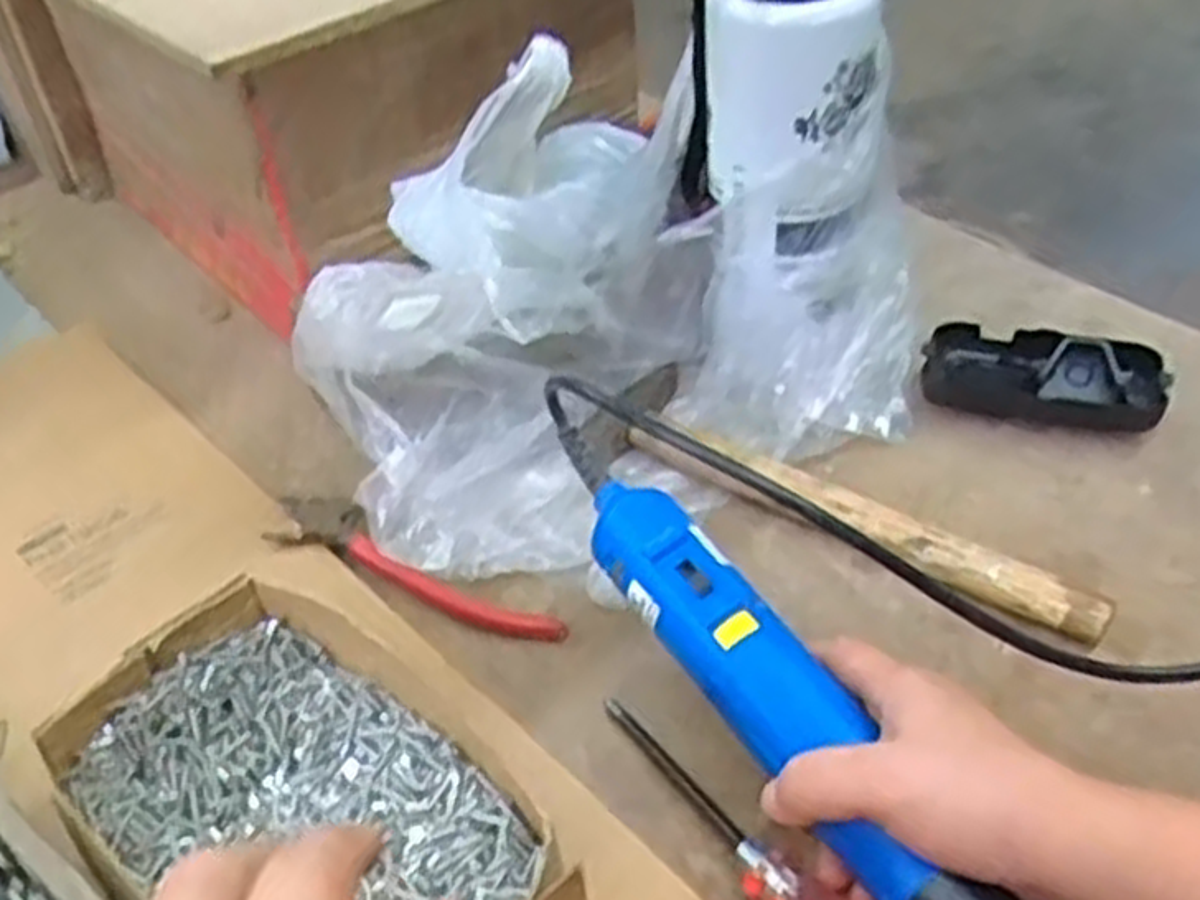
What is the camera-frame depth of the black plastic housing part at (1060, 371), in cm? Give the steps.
Edge pixels: (924, 358), (1169, 397)
True size across the line of sight: about 12.2 cm
Apparent size = sqrt((1169 - 924)^2 + (397 - 358)^2) = 248 px
Focal length: about 1190 px
Distance from the camera = focal length * true size / apparent size = 1190 * 12.2 / 248 = 58.5 cm
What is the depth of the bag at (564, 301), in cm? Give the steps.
Edge pixels: (295, 317), (914, 317)
True size across the line of sight: about 28.9 cm
Apparent size = 914 - 295 = 619 px
Distance from the camera = focal length * true size / apparent size = 1190 * 28.9 / 619 = 55.6 cm
